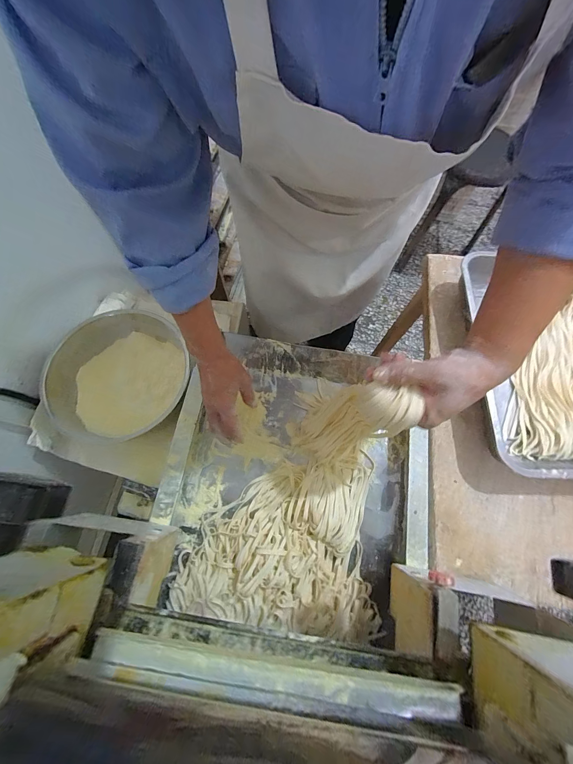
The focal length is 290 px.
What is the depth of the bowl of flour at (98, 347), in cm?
54.7
